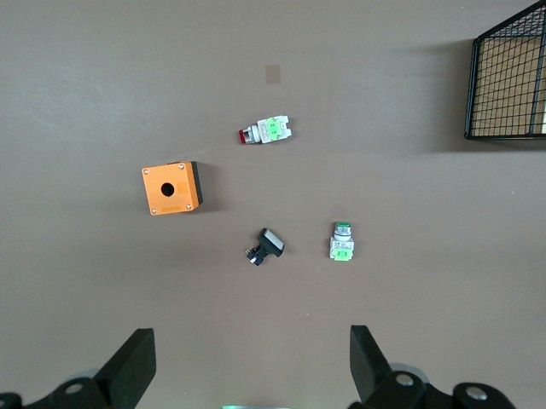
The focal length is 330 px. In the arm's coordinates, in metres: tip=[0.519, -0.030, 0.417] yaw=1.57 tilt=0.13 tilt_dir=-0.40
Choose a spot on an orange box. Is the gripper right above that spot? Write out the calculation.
Orange box: pixel (173, 187)
Spot straight below the gripper: (282, 192)
Error right in the image ≈ -0.170 m
Error up in the image ≈ 0.022 m
Image right, in the arm's axes = (cos(yaw), sin(yaw)) = (cos(1.57), sin(1.57)) = (0.001, 1.000)
Image up, in the arm's axes = (-sin(yaw), cos(yaw)) = (-1.000, 0.001)
Move = error right × image right + error up × image up = -0.170 × (0.001, 1.000) + 0.022 × (-1.000, 0.001) = (-0.022, -0.170) m
Goal = tip + move = (0.519, -0.030) + (-0.022, -0.170) = (0.497, -0.200) m
Distance to move = √((-0.022)² + (-0.170)²) = 0.171 m
Lined up (within 0.02 m)? 0.171 ≥ 0.02, so no
